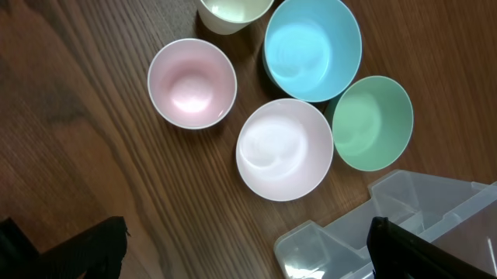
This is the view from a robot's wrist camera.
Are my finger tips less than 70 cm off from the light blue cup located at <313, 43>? yes
